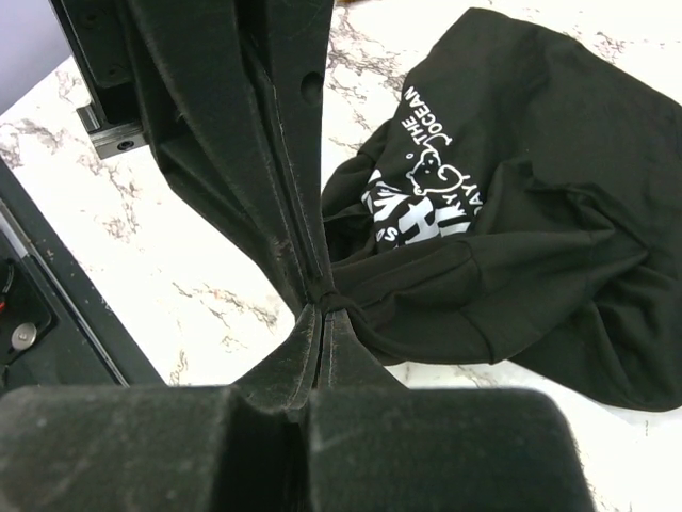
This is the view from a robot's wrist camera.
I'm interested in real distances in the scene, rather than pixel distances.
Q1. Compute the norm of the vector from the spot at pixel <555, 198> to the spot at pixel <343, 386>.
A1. 36 cm

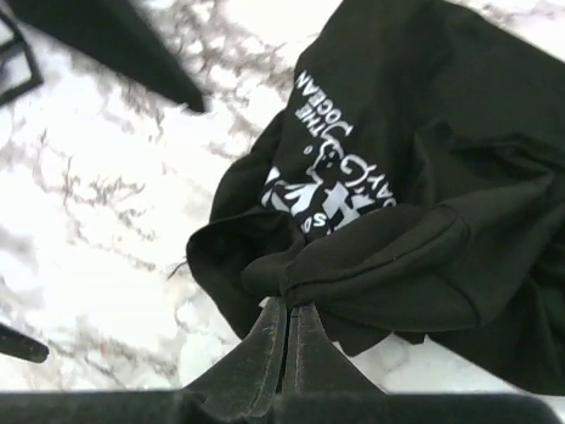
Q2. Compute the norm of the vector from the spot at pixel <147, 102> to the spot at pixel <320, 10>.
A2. 20 cm

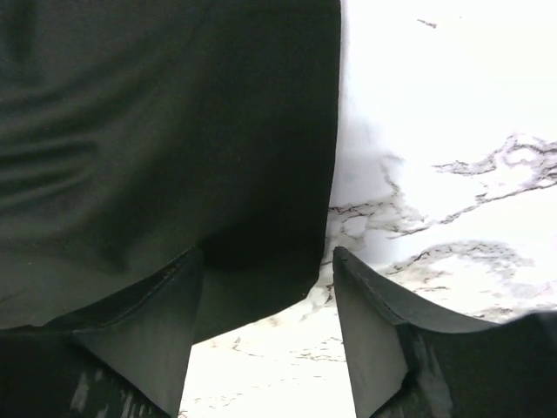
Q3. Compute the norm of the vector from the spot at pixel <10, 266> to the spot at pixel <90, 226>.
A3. 6 cm

